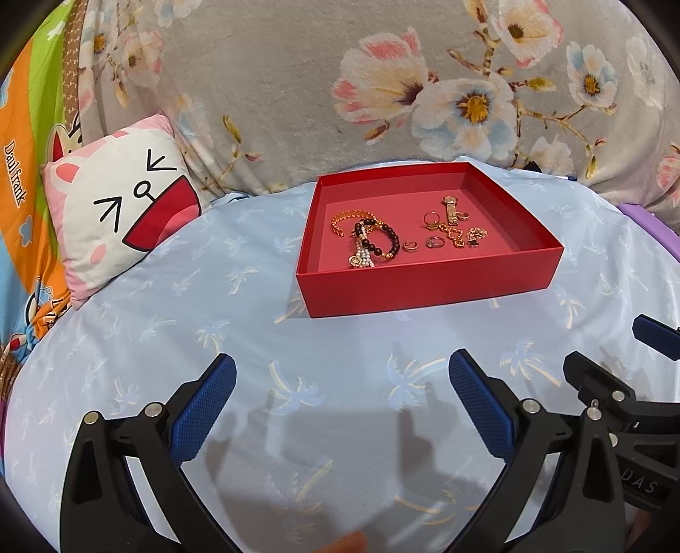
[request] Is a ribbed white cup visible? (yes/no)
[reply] no
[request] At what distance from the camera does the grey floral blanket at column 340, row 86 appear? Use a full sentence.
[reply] The grey floral blanket at column 340, row 86 is at a depth of 0.377 m.
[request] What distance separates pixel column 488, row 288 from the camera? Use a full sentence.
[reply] The range from the camera to pixel column 488, row 288 is 0.201 m.
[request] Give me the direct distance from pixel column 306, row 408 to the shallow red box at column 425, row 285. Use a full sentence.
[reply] The direct distance between pixel column 306, row 408 and the shallow red box at column 425, row 285 works out to 0.127 m.
